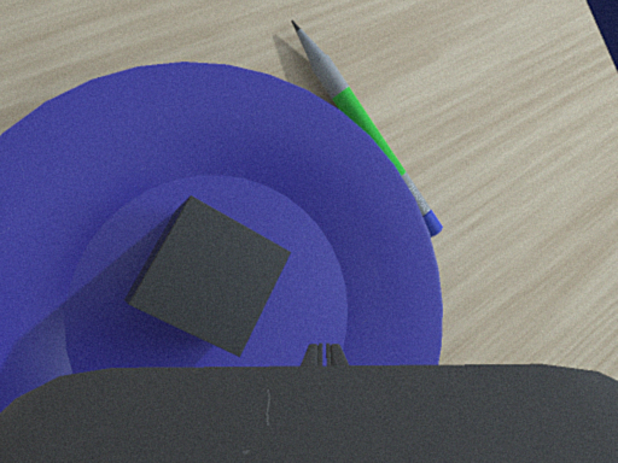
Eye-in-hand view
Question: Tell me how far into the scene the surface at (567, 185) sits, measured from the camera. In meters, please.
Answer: It's roughly 0.310 meters from the lens.

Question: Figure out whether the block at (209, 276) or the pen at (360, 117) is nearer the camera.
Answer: Closer: the block

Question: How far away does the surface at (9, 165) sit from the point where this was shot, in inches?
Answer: Maybe 7.1 inches.

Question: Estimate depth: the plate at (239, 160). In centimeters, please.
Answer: Somewhere near 22.3 centimeters.

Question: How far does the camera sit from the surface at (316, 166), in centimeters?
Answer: 23.3 centimeters or so.

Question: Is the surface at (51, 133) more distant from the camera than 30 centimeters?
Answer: no

